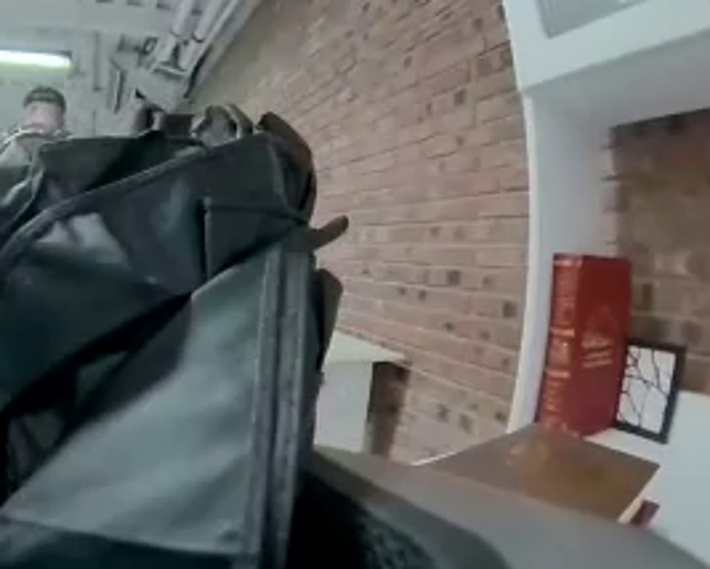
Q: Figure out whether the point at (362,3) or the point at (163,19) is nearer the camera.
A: the point at (362,3)
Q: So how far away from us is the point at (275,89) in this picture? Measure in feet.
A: 6.5 feet
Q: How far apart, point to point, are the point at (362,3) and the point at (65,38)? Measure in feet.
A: 8.6 feet
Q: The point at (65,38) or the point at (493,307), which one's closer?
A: the point at (493,307)
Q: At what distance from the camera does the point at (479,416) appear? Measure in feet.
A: 3.5 feet
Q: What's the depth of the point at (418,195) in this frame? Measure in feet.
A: 4.1 feet
